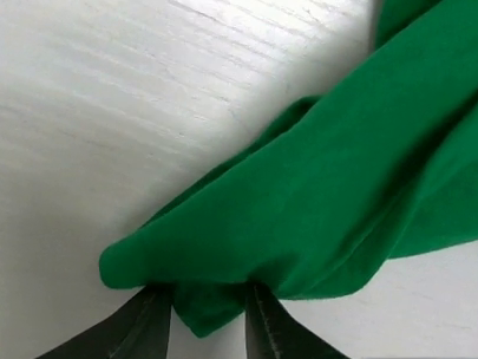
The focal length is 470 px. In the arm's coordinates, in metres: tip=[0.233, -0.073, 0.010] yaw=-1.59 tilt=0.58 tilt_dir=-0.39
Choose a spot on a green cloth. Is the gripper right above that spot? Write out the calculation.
Green cloth: pixel (465, 134)
Spot straight below the gripper: (205, 290)
Offset right in the picture: about 0.073 m
Offset up in the picture: about 0.049 m
Picture right, in the arm's axes = (cos(yaw), sin(yaw)) = (cos(-1.59), sin(-1.59)) = (-0.019, -1.000)
Picture up, in the arm's axes = (-sin(yaw), cos(yaw)) = (1.000, -0.019)
Move = offset right * picture right + offset up * picture up = 0.073 * (-0.019, -1.000) + 0.049 * (1.000, -0.019) = (0.048, -0.074) m
Goal = tip + move = (0.233, -0.073) + (0.048, -0.074) = (0.281, -0.147) m
Distance to move = sqrt(0.048^2 + (-0.074)^2) = 0.088 m
Lined up (within 0.02 m)? 0.088 >= 0.02, so no
